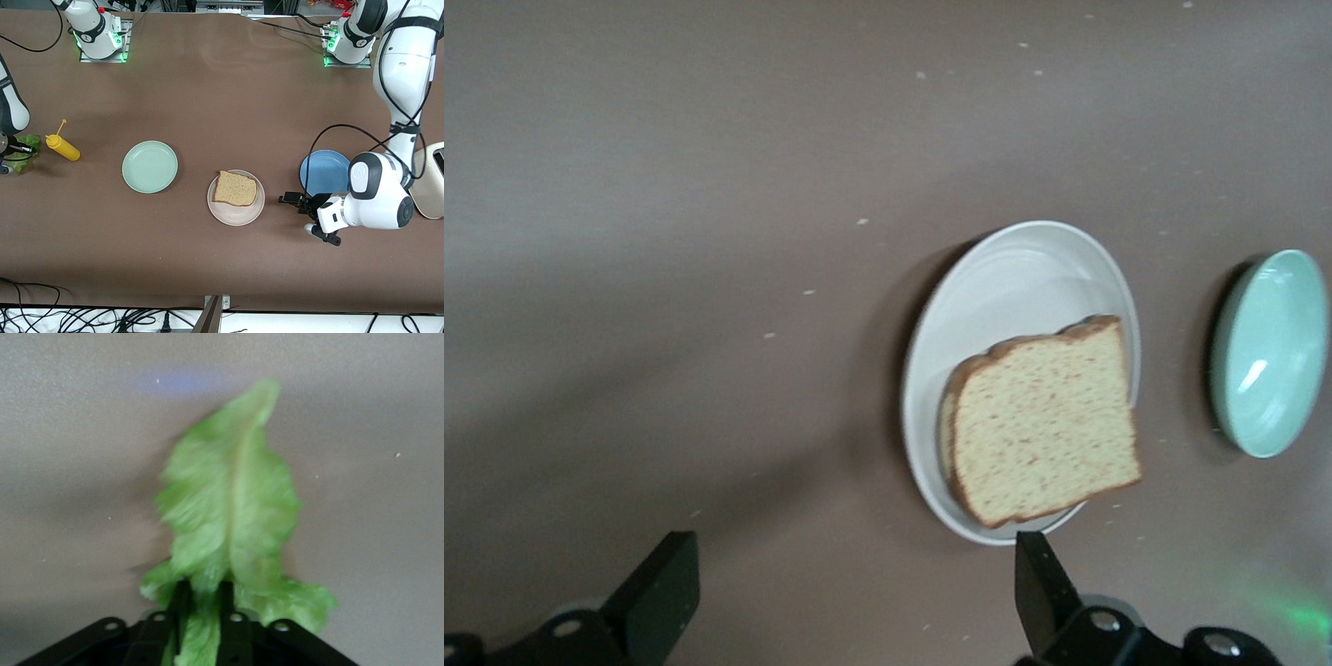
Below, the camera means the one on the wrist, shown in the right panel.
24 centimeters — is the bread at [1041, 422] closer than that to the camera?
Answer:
No.
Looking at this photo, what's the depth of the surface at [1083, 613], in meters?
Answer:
Maybe 0.107 meters.
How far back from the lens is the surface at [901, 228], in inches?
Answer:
That's 11.6 inches.
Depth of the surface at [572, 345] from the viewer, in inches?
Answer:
8.5 inches, roughly.
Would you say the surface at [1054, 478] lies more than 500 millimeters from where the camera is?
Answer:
No.
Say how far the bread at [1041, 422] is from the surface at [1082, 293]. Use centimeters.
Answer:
Roughly 10.0 centimeters in a straight line.
